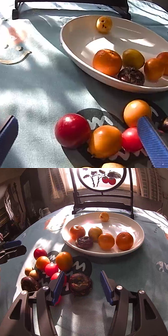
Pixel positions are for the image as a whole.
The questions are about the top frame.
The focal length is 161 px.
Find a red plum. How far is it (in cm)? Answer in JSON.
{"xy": [72, 130], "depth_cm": 15.4}
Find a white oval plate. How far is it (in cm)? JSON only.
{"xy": [77, 47], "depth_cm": 30.5}
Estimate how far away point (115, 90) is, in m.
0.24
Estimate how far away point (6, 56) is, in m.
0.27
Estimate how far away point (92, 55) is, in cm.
29.6
